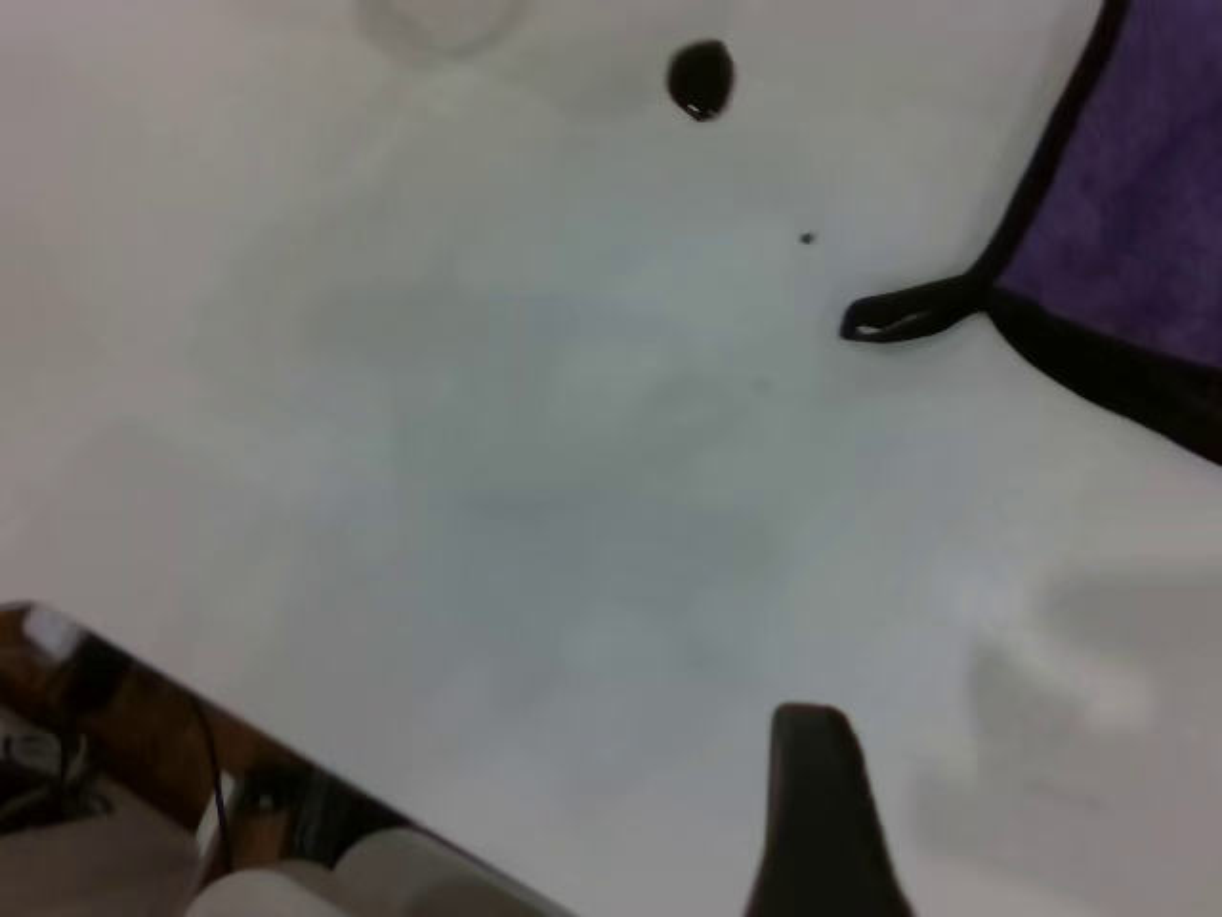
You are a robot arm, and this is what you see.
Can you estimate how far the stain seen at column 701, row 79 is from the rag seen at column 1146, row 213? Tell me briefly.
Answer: Approximately 16.5 cm.
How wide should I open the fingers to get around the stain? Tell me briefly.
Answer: About 2.6 cm across.
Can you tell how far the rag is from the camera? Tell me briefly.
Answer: 36.5 cm from the camera.
